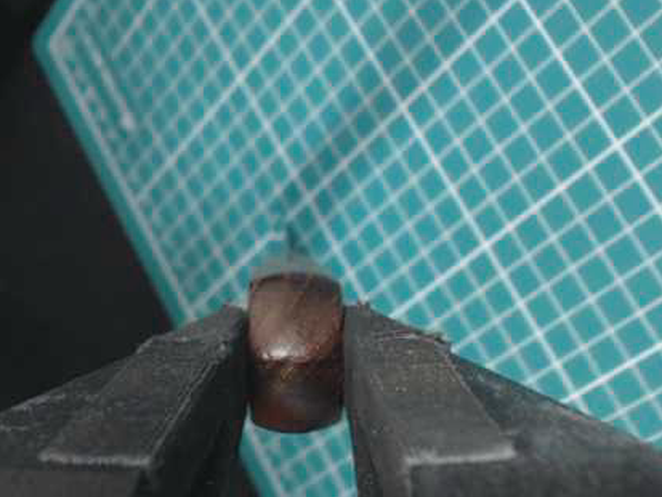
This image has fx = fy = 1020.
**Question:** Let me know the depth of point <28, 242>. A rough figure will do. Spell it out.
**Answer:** Forty-five centimetres.

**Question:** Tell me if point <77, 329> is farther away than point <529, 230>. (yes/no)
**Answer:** Yes.

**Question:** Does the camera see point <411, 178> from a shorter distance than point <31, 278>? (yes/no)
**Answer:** Yes.

